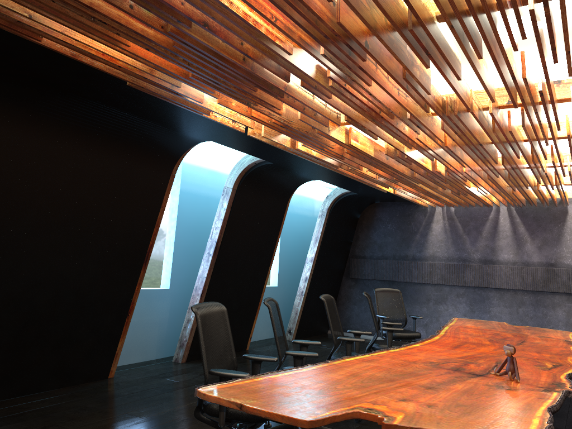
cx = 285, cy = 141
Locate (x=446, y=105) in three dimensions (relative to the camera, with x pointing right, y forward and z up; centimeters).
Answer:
(143, 437, 31)

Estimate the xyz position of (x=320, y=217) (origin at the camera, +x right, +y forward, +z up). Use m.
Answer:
(0.74, 10.45, -1.62)

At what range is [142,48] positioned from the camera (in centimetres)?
344

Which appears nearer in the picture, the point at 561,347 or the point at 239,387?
the point at 239,387

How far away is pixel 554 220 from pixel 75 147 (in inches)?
348

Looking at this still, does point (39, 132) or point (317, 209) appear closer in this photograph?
point (39, 132)

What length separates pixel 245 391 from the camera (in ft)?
9.56

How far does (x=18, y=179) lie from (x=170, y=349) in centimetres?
431

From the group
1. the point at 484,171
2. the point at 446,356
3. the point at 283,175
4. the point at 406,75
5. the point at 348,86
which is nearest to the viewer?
the point at 406,75

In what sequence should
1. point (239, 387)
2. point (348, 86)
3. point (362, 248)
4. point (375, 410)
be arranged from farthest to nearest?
point (362, 248), point (348, 86), point (239, 387), point (375, 410)

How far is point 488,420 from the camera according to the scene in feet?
8.52

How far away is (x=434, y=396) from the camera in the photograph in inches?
119

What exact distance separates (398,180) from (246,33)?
5.23 metres

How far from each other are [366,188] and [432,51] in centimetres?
648

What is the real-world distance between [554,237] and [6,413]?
367 inches

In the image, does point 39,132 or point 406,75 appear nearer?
point 406,75

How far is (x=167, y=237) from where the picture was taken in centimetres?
826

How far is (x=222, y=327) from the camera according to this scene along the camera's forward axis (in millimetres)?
4051

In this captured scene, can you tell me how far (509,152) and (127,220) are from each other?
4.61 m

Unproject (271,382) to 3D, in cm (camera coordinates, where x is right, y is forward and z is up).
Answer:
(-10, 316, -156)

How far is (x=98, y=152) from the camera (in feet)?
18.2

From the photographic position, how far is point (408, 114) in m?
4.50

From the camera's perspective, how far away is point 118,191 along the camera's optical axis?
19.3 ft
